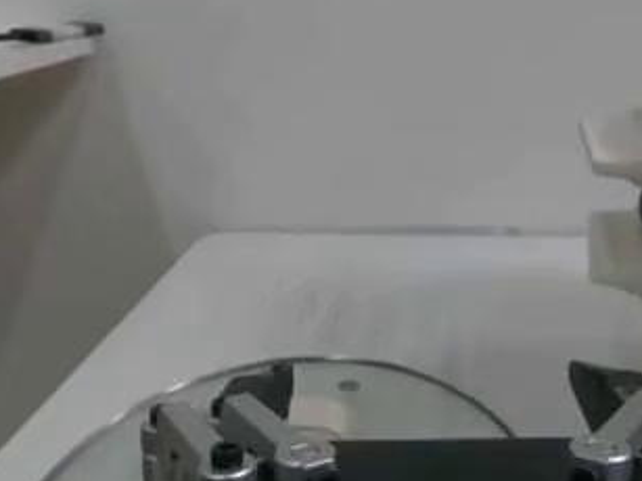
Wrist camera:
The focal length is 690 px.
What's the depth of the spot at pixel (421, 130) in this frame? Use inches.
around 26.6 in

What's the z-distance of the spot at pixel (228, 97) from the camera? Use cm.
around 70.5 cm

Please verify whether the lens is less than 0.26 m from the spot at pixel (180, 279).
no

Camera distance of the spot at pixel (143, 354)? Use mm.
around 543 mm

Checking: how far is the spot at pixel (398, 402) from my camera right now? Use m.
around 0.449 m

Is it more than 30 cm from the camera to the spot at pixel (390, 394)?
yes

